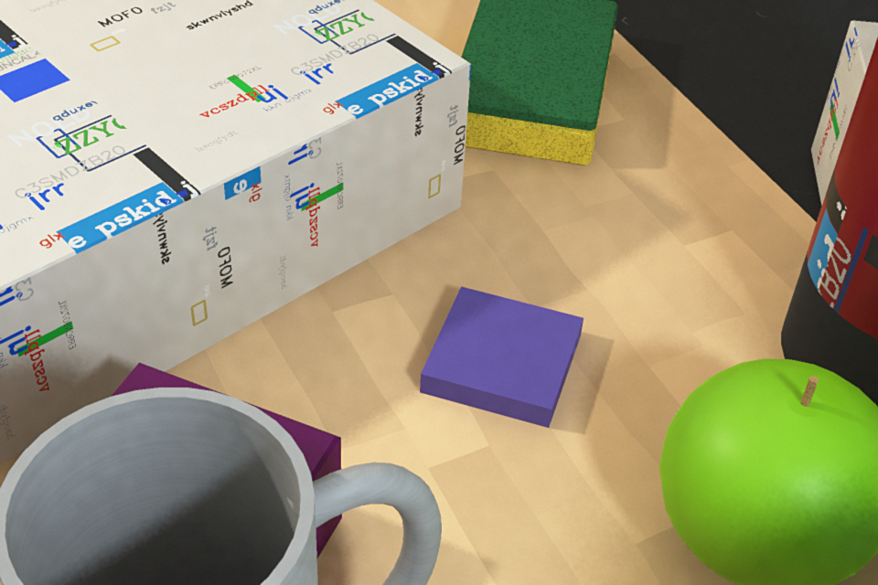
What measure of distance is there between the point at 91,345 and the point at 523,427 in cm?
14.6

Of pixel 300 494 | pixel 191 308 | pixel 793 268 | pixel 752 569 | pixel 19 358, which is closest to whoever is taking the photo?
pixel 300 494

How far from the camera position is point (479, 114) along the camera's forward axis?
53.3 centimetres

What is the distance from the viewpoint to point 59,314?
0.40 m

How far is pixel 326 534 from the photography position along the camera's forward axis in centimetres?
39.3

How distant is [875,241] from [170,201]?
0.729ft

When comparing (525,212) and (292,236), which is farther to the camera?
(525,212)

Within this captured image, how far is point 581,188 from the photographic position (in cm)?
53.0

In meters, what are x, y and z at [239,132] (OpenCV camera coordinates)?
(-0.068, -0.054, 0.431)

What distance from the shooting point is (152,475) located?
314 mm

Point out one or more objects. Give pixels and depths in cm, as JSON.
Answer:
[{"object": "tile", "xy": [502, 356], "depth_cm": 44.5}]

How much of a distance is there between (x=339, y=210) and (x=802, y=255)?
0.610 ft

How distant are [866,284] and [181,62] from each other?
0.818 ft

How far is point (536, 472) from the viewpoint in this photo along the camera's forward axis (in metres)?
0.42

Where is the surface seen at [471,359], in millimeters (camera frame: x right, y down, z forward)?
(11, 23, 443)

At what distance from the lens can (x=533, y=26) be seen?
572mm

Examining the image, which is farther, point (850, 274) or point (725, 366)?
point (725, 366)

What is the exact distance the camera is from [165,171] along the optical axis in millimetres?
415
